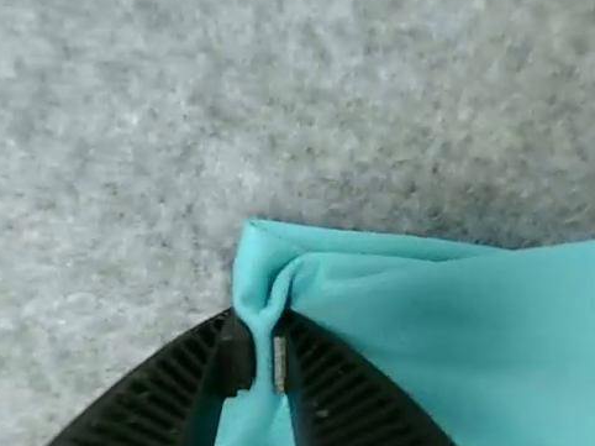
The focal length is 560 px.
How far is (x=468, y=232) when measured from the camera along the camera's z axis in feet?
0.395

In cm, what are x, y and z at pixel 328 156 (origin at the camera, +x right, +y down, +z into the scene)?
(0.6, -1.3, 11.2)

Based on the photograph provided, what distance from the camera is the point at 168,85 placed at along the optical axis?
0.105 metres

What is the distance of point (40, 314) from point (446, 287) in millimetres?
86

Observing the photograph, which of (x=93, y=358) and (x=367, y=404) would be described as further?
(x=93, y=358)

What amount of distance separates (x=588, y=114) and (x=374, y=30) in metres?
0.046

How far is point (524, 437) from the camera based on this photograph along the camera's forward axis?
0.131 metres

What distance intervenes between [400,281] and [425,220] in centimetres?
1.4

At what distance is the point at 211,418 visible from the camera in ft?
0.349

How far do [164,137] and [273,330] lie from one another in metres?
0.045

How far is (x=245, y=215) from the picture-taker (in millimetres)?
115

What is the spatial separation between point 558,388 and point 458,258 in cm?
4.0

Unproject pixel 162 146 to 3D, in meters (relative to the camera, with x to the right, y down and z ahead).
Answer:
(-0.026, -0.015, 0.109)

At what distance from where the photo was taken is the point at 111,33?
10.1 cm

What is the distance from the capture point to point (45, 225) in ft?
0.368

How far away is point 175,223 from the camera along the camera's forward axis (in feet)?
0.375

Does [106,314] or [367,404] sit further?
[106,314]

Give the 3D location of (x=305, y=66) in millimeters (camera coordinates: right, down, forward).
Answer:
(1, -29, 106)

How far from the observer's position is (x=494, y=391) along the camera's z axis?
0.127m

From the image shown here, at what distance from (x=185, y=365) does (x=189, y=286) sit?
19 mm
